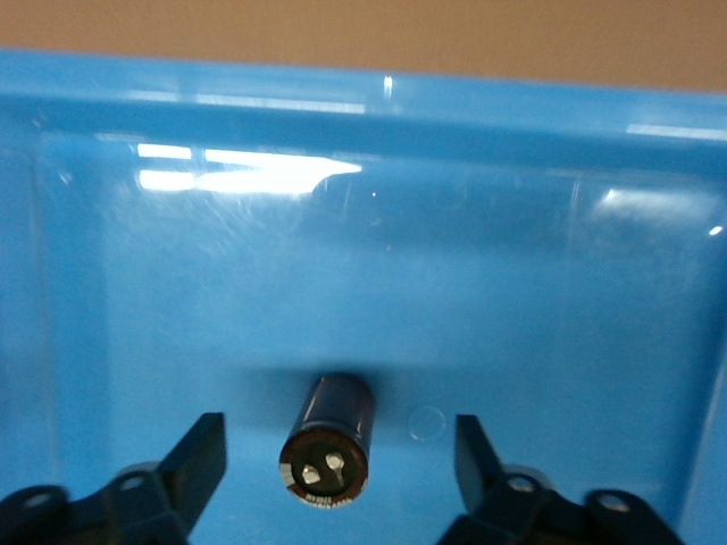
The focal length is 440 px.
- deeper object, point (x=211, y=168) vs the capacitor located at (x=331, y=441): point (x=211, y=168)
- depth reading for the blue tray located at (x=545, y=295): 171mm
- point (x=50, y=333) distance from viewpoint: 189mm
